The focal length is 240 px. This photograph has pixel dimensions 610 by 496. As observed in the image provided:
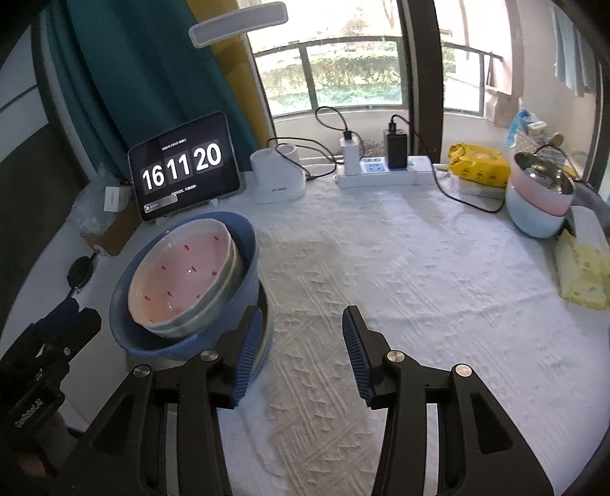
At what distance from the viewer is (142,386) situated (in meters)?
0.056

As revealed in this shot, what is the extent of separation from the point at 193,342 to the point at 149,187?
0.436 meters

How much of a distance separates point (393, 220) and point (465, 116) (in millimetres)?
1922

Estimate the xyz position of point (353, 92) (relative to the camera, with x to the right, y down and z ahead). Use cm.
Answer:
(42.2, -126.8, 157.2)

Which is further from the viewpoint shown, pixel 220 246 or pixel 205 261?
pixel 205 261

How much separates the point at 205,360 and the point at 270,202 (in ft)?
1.191

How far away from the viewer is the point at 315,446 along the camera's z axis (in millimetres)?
151

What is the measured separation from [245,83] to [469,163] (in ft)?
1.383

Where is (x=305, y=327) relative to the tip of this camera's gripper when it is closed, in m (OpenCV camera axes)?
(0.003, 0.047, 0.111)

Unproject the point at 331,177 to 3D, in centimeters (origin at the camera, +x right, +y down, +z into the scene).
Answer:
(5.8, -14.1, 44.3)

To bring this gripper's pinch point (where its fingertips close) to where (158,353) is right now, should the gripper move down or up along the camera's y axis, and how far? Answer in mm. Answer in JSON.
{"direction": "down", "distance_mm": 33}

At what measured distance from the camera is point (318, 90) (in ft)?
5.224

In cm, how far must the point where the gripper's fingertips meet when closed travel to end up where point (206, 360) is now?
6.6

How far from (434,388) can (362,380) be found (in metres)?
0.028

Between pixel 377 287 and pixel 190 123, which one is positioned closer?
pixel 377 287

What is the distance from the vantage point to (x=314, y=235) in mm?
338

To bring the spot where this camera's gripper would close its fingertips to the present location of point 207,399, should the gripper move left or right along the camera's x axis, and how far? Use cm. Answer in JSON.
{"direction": "left", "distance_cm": 3.0}

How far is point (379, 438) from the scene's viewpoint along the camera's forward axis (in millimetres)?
144

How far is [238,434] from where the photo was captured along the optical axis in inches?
6.55

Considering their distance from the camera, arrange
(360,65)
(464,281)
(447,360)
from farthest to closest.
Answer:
(360,65)
(464,281)
(447,360)

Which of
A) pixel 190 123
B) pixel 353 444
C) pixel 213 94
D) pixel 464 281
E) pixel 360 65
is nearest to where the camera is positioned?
pixel 353 444

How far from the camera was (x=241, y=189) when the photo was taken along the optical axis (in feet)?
1.527

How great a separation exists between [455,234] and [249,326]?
0.308 metres

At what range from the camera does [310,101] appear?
166.2 cm

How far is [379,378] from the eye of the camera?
0.228 feet

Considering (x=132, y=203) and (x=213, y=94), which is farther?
(x=132, y=203)

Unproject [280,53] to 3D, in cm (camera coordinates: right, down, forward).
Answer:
(-16.9, -151.9, 135.4)
